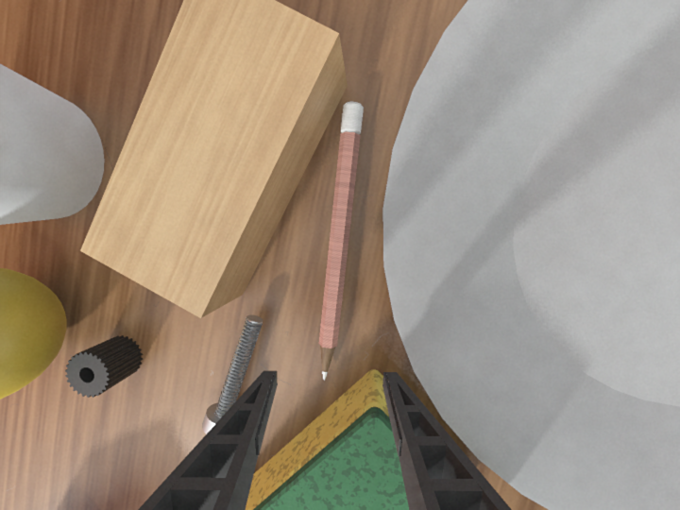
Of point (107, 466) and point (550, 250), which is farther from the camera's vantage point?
point (107, 466)

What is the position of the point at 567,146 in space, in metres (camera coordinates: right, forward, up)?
(0.090, 0.125, 0.043)

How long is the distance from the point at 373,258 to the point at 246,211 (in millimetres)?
60

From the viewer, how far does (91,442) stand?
16.4 cm

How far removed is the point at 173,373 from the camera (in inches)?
6.12

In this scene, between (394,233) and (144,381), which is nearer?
(394,233)

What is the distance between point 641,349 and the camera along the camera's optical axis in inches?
5.12

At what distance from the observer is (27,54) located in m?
0.146

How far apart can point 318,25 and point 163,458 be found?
0.666 feet

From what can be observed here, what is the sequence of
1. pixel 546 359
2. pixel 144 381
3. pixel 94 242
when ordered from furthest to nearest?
1. pixel 144 381
2. pixel 546 359
3. pixel 94 242

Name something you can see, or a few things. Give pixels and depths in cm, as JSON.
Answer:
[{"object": "block", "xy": [217, 149], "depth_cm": 10.5}, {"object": "pencil", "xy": [340, 230], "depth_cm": 13.3}, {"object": "bolt", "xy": [234, 372], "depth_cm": 14.1}, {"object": "gear", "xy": [105, 365], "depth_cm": 13.6}]

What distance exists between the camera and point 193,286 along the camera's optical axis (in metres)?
0.110

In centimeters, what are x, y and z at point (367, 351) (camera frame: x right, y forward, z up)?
(1.3, 14.5, -4.4)

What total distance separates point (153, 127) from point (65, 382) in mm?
144

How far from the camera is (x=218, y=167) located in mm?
105

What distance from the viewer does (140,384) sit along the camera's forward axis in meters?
0.158

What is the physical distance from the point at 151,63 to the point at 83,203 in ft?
0.234

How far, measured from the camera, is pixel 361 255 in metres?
0.141
